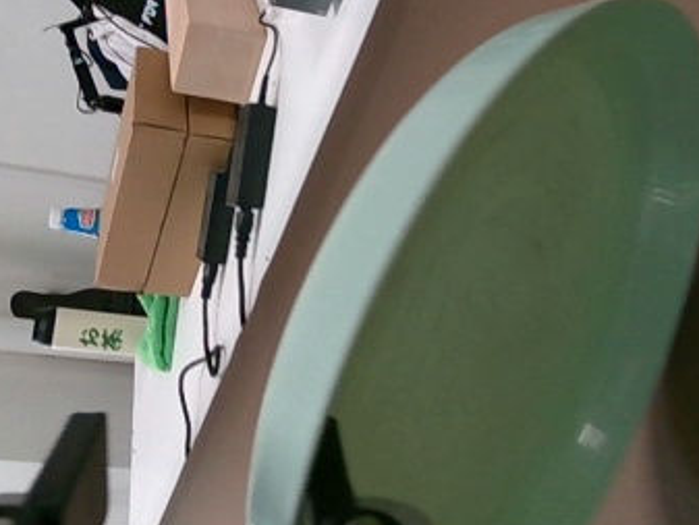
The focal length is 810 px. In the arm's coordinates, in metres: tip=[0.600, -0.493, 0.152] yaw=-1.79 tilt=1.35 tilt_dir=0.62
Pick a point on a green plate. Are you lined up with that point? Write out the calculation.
Green plate: at (480, 328)
Where the gripper would land if it went straight down: (391, 472)
Error right in the picture: about 0.007 m
Error up in the picture: about 0.033 m
Picture right, in the arm's axes = (cos(yaw), sin(yaw)) = (cos(-1.79), sin(-1.79)) = (-0.217, -0.976)
Picture up, in the arm's axes = (-sin(yaw), cos(yaw)) = (0.976, -0.217)
Move = error right * picture right + error up * picture up = 0.007 * (-0.217, -0.976) + 0.033 * (0.976, -0.217) = (0.031, -0.014) m
Target = tip + move = (0.600, -0.493) + (0.031, -0.014) = (0.631, -0.507) m
Length of the move = sqrt(0.031^2 + (-0.014)^2) = 0.034 m
Lined up (within 0.02 m)? 0.034 >= 0.02, so no
